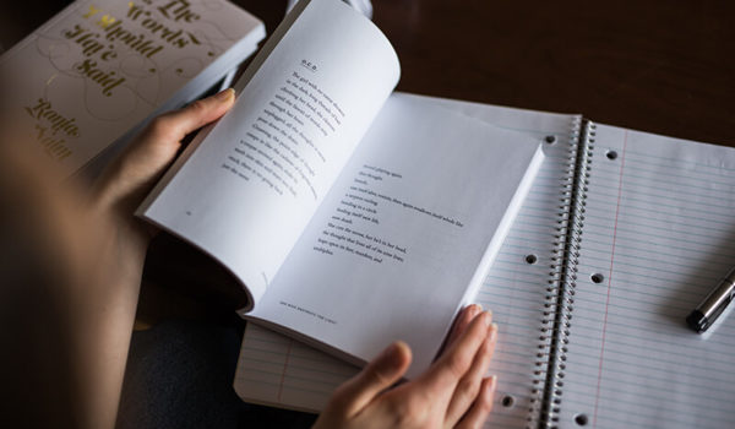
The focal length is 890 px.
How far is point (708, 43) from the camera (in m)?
0.646
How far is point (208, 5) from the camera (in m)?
0.667
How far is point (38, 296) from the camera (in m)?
0.491
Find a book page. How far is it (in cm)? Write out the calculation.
Position in the image: (404, 232)
Edges: (311, 337), (495, 129)
Size in pixels = √((495 - 311)² + (337 - 129)²) = 278 px
True size ≈ 17.5 cm
Distance from the camera = focal length × true size / size in pixels = 890 × 17.5 / 278 = 56.0 cm
